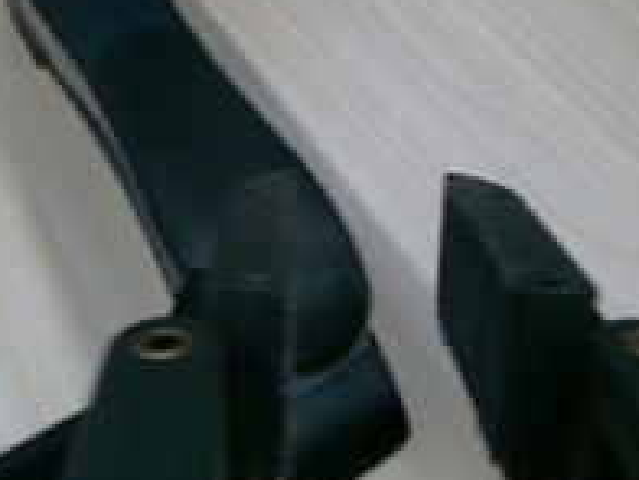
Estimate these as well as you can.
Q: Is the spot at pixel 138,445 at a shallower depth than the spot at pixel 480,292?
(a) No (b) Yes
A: b
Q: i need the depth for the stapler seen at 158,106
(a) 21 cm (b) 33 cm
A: a
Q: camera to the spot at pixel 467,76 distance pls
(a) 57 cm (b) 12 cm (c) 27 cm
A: c
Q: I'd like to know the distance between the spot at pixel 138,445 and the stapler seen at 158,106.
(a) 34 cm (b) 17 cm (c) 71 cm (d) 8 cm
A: b
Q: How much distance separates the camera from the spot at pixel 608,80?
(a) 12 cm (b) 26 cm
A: b
